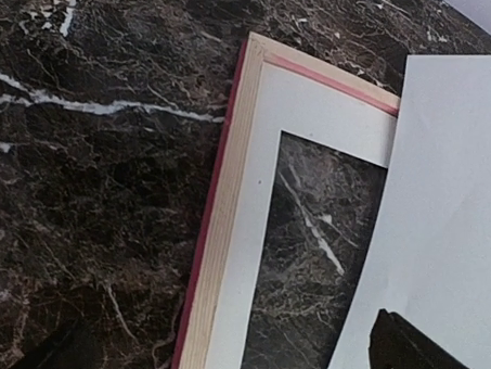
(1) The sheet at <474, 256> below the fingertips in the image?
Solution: no
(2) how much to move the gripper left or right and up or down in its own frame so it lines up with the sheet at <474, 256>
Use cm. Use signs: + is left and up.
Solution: [-15.7, -5.8]
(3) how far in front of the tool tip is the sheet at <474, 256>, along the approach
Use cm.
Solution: 8.7
